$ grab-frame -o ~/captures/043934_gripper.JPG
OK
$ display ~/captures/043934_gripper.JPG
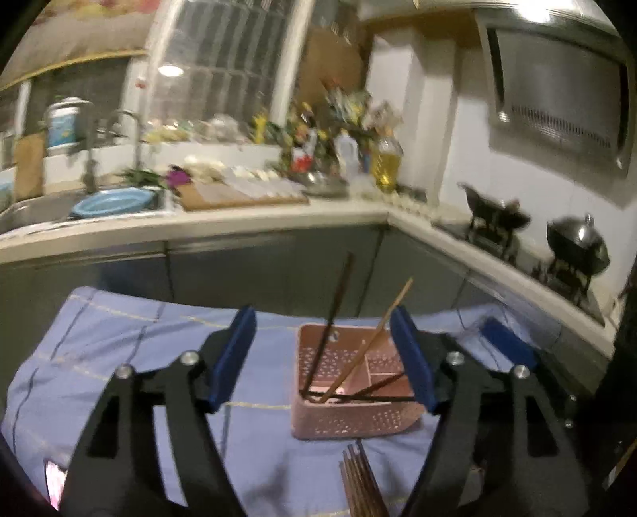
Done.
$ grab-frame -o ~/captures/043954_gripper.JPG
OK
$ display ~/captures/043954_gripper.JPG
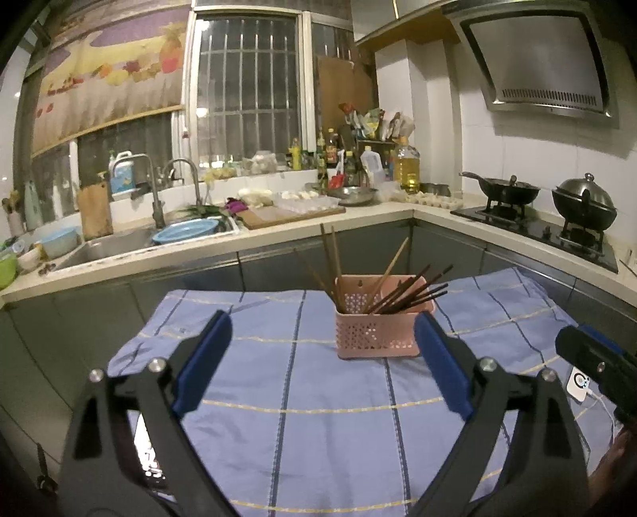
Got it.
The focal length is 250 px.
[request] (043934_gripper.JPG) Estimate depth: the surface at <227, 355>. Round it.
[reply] ~3 in
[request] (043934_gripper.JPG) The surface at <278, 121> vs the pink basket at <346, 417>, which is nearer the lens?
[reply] The pink basket at <346, 417>
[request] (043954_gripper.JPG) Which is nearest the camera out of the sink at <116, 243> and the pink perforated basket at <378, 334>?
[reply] The pink perforated basket
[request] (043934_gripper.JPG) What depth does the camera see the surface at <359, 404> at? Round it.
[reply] ~8 in
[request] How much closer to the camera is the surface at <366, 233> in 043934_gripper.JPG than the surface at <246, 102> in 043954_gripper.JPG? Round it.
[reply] 15 in
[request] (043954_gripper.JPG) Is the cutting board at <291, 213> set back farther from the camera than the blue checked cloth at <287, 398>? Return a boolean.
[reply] True
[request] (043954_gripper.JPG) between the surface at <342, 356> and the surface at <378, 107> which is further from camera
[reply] The surface at <378, 107>
